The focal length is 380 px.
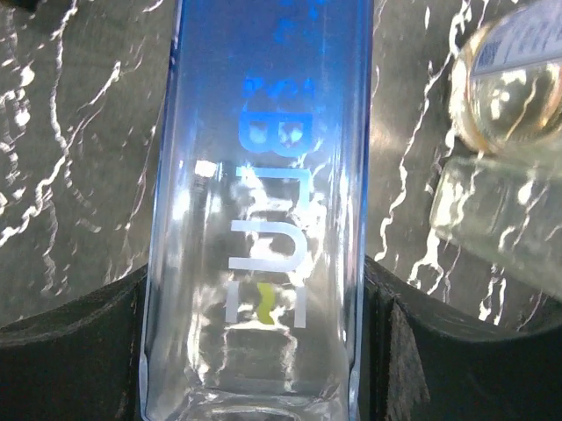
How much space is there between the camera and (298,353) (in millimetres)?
95

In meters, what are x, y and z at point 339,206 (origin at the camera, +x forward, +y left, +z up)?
(0.102, -0.016, 0.001)

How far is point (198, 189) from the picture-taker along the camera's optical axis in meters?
0.103

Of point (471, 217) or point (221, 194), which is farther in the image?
point (471, 217)

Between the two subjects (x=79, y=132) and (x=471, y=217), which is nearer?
(x=79, y=132)

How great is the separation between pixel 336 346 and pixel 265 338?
0.060 feet

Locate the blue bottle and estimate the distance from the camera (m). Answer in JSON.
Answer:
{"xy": [258, 175], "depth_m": 0.103}

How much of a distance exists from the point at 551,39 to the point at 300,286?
15.4cm

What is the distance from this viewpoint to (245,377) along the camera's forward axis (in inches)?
3.71

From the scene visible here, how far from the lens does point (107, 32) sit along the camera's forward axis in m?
0.204

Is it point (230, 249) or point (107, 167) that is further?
point (107, 167)

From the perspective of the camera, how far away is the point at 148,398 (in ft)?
0.314

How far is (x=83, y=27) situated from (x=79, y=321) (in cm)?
18.5

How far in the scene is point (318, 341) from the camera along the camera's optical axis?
0.096m

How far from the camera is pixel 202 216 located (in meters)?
0.101

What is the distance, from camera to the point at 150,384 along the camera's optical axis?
0.096m

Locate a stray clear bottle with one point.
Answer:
(543, 87)

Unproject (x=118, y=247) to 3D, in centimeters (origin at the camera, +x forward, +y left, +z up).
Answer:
(23.0, 9.8, -2.3)
